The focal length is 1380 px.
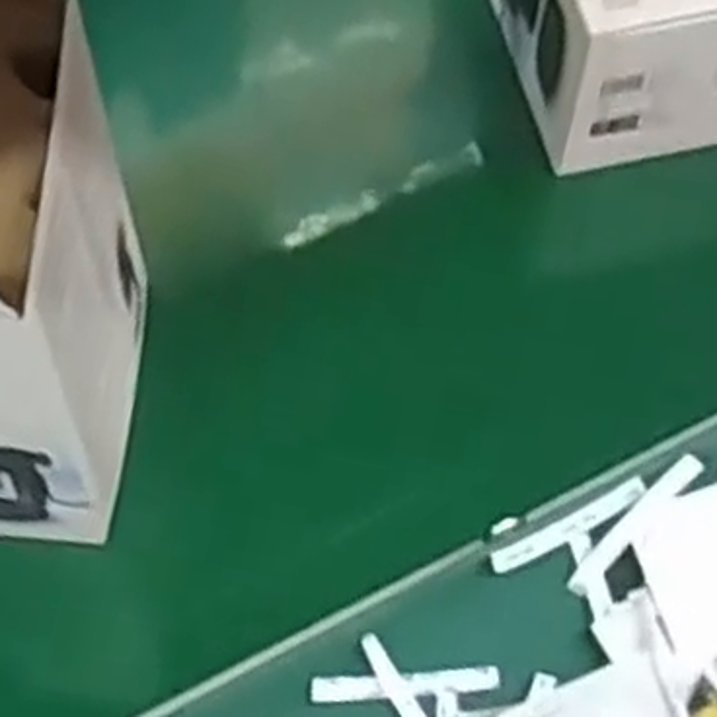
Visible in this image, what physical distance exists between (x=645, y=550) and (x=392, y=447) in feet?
0.739

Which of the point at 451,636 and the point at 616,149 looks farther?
the point at 616,149

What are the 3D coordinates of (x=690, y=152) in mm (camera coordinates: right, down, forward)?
(188, -116, 789)

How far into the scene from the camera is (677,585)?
2.065 ft

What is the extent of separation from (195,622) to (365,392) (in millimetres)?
171

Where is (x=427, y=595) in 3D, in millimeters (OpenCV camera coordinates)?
(32, 111, 642)

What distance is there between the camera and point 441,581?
646mm

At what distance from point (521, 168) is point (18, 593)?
0.378m

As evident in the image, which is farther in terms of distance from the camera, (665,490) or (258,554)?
(258,554)

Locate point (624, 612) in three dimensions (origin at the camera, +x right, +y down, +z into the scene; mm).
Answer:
(123, 117, 631)

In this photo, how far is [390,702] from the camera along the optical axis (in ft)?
2.032

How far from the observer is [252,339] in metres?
0.848

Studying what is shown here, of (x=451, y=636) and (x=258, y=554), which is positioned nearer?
(x=451, y=636)

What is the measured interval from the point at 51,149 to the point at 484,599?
0.293 metres

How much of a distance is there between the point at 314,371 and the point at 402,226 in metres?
0.102

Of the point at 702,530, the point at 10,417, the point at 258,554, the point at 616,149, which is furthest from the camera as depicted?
the point at 258,554

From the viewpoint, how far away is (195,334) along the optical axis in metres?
0.850

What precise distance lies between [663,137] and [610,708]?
316mm

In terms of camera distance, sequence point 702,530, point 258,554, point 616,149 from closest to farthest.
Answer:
point 702,530 → point 616,149 → point 258,554

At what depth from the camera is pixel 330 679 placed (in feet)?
2.026

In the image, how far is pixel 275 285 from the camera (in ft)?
2.780

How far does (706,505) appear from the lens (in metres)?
0.641

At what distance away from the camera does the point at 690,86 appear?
2.367ft
